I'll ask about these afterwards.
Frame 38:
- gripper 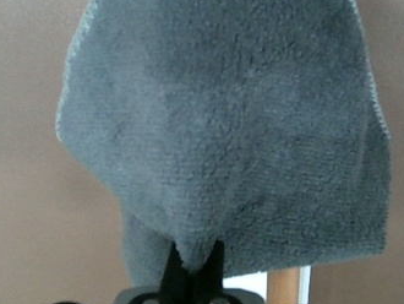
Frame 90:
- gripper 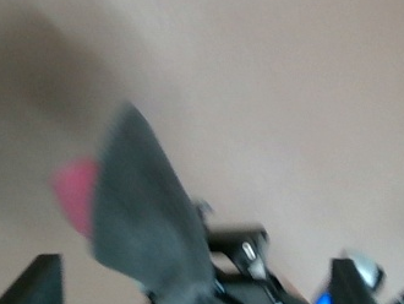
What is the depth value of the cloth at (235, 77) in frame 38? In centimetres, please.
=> 14.0 centimeters
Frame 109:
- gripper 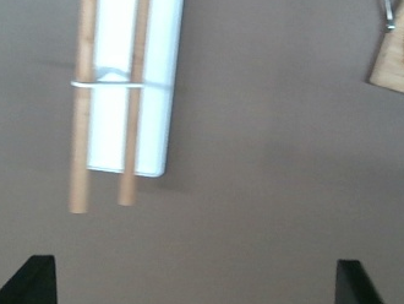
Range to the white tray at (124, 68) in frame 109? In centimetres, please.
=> 48.5 centimeters
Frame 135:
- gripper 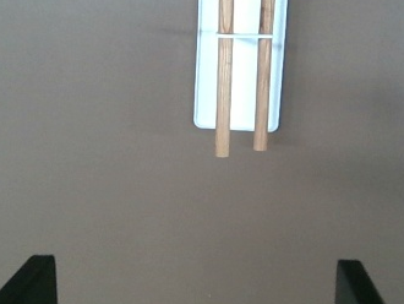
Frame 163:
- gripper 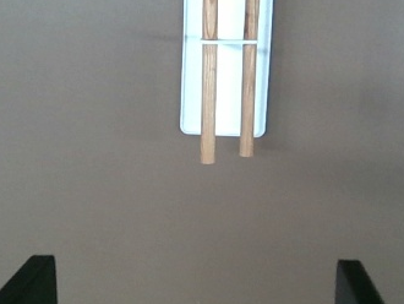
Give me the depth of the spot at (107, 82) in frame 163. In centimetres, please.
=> 58.9 centimeters
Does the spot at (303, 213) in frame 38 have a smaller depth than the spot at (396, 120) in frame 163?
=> yep
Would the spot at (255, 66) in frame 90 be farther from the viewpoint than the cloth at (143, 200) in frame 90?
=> yep
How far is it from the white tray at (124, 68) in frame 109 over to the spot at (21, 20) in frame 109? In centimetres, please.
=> 14.4 centimeters
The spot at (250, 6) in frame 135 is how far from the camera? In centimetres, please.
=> 50.7 centimeters
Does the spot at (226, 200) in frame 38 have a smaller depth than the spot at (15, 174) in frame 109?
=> yep
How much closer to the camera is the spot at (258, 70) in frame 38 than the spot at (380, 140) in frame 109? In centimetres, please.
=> 41.4 centimeters
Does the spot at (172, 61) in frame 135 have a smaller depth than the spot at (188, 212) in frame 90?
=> nope
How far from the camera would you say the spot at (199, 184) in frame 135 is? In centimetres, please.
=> 62.2 centimeters
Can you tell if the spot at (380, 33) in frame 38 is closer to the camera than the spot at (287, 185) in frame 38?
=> nope
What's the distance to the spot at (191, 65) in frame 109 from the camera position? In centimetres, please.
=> 53.7 centimeters
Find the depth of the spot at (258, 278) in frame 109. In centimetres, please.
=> 60.5 centimeters
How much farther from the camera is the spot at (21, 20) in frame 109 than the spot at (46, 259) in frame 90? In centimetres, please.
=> 37.6 centimeters
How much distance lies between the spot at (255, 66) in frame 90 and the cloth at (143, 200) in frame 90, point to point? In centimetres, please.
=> 34.5 centimeters
